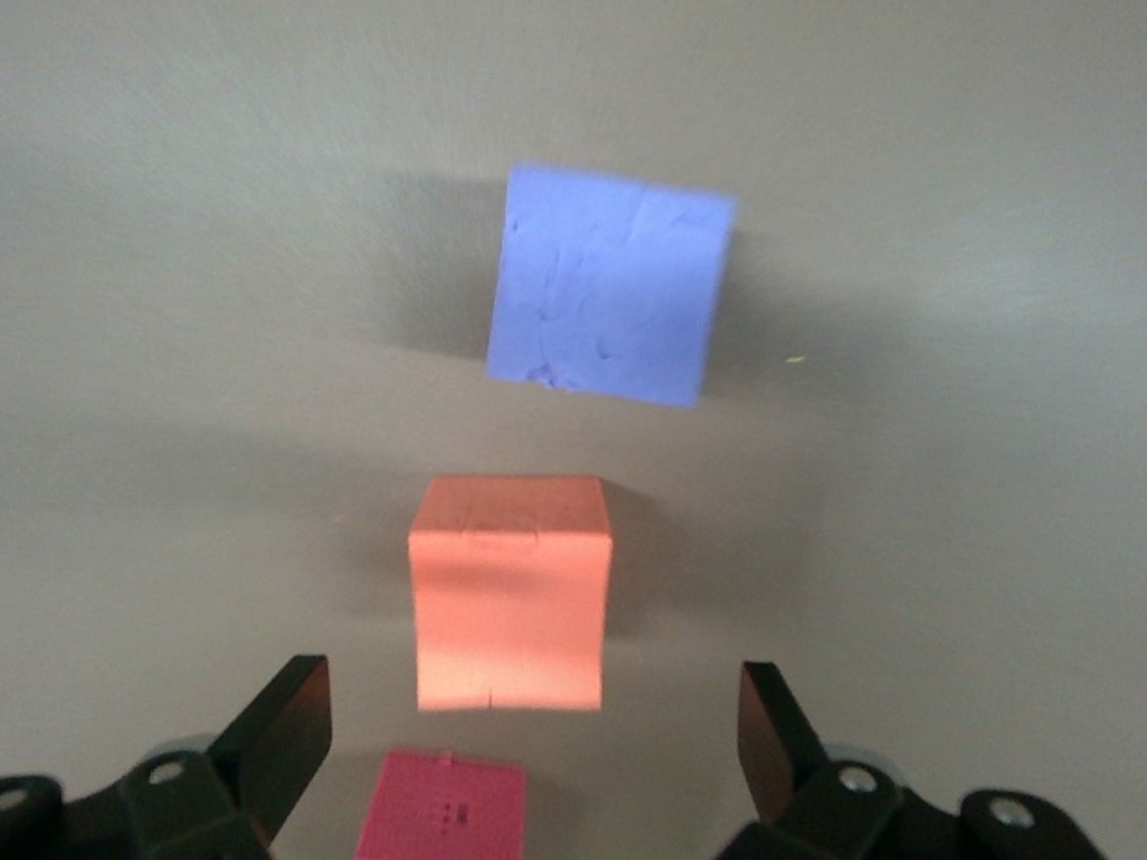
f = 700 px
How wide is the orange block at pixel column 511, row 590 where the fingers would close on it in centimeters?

approximately 6.0 cm

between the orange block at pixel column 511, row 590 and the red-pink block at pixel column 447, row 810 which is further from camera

the red-pink block

